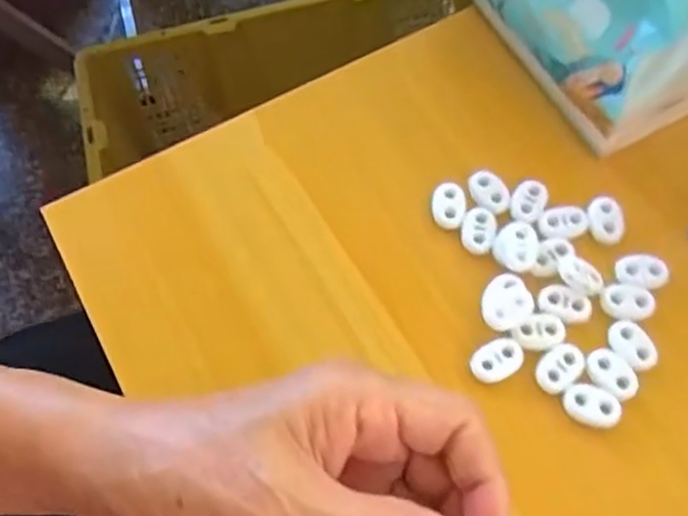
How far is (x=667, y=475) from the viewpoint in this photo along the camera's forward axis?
27.7 centimetres

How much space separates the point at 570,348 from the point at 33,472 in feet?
0.692

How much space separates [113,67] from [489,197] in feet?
1.849

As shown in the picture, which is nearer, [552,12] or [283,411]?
[283,411]

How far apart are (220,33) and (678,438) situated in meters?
0.617

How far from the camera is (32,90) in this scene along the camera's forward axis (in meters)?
1.015

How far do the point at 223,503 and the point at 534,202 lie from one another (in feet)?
0.637

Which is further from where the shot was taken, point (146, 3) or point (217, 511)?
point (146, 3)

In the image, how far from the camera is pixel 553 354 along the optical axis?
11.56 inches

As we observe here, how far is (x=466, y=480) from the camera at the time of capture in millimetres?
224

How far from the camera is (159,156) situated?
34.0 centimetres

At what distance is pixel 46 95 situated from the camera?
1.021m

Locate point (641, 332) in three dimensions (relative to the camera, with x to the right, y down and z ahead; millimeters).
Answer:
(125, 31, 297)

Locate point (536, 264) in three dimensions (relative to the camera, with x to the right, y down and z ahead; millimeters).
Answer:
(84, 3, 307)

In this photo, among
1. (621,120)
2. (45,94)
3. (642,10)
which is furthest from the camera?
(45,94)

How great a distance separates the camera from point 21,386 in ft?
0.841

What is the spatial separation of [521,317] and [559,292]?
22mm

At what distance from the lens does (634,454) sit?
28.0 cm

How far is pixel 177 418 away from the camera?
0.772 ft

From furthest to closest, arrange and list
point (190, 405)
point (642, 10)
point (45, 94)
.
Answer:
point (45, 94) → point (642, 10) → point (190, 405)

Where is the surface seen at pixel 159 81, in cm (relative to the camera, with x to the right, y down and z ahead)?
(-20.7, -19.7, 79.1)

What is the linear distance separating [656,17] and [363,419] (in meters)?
0.201

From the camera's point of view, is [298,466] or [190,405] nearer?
[298,466]
